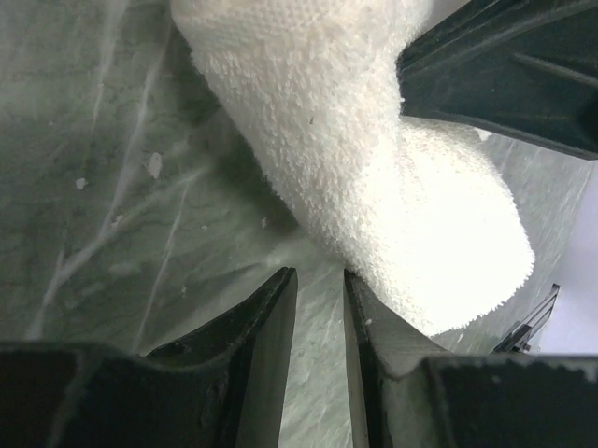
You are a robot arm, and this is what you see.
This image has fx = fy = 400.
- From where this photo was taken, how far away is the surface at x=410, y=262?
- 13.1 cm.
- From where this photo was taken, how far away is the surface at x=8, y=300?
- 10.7 cm.
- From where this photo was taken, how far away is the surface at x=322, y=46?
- 8.7 cm.
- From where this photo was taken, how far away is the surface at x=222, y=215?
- 14.4 cm.
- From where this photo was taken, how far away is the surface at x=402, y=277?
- 13.2 cm.
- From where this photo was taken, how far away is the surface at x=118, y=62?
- 10.6 cm.
